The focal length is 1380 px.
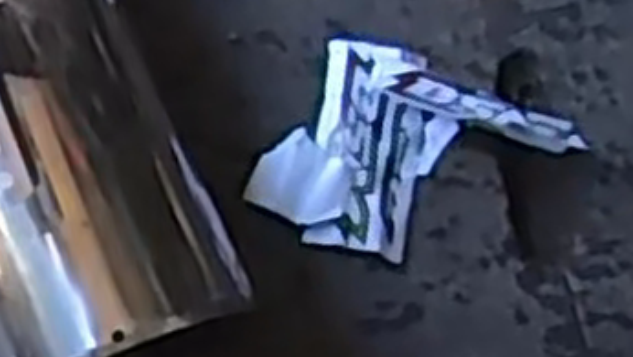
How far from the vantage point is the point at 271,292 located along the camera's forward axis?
0.581m

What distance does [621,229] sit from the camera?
23.73 inches

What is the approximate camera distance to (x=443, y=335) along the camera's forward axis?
583 millimetres

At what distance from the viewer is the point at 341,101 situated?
598 mm

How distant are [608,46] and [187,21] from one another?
18.6 centimetres

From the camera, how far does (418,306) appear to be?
0.586 metres

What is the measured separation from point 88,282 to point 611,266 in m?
0.238

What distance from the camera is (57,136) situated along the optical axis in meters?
0.486

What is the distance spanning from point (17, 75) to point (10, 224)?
0.052 metres

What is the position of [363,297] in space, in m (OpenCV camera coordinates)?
(0.019, 0.050, 0.584)

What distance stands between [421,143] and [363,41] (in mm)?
52

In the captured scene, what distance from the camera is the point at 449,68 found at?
0.613 m

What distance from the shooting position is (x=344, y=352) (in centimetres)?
57.7

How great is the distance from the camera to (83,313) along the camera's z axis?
473mm

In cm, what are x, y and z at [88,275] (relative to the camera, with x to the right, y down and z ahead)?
(-7.9, 3.4, 47.5)

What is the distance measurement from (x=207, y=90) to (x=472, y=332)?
0.502 feet

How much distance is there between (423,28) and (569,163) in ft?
0.284

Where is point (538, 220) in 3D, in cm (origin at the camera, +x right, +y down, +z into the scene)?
(9.5, 1.8, 60.2)
